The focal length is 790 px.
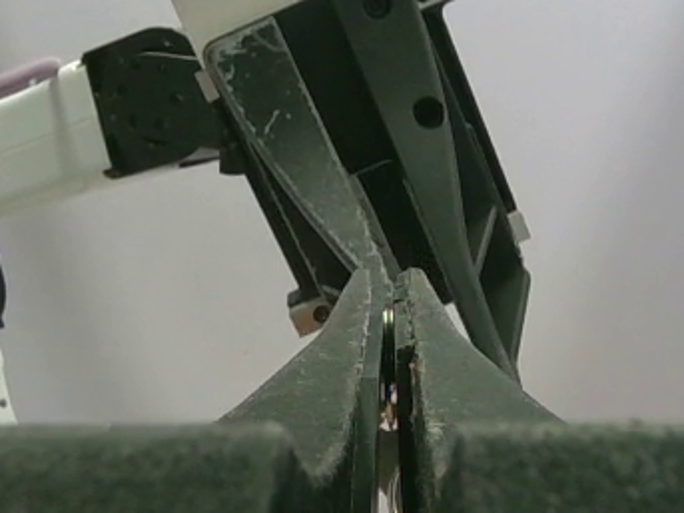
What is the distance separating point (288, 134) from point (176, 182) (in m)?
0.515

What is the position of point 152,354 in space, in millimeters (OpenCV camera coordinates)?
(-175, 90, 748)

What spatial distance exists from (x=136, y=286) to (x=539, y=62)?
430 mm

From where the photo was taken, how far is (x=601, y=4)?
72.2 centimetres

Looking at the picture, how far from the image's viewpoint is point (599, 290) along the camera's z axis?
0.813 meters

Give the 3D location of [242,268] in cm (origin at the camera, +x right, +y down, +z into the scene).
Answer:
(-9.1, 1.0, 73.7)

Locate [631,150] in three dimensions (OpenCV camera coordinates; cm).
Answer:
(29.4, -10.7, 77.4)

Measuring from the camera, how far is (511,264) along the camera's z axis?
0.772 feet

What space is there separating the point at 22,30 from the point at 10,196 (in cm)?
32.2

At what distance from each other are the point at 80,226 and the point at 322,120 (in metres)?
0.530

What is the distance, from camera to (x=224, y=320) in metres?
0.749

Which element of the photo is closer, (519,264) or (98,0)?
(519,264)

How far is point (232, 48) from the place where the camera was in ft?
0.689

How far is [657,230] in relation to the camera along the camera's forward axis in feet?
2.639

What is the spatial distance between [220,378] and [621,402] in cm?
43.4

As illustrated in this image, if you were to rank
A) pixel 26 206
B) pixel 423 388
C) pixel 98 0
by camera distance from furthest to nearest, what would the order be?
pixel 98 0 → pixel 26 206 → pixel 423 388

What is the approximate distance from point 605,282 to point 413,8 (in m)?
0.666

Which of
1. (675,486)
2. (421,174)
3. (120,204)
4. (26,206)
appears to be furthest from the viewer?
(120,204)

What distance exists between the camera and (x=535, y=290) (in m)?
0.803

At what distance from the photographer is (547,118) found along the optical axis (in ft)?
2.458

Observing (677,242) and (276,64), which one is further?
(677,242)

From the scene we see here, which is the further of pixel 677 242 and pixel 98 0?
pixel 677 242

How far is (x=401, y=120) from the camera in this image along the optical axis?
202 millimetres
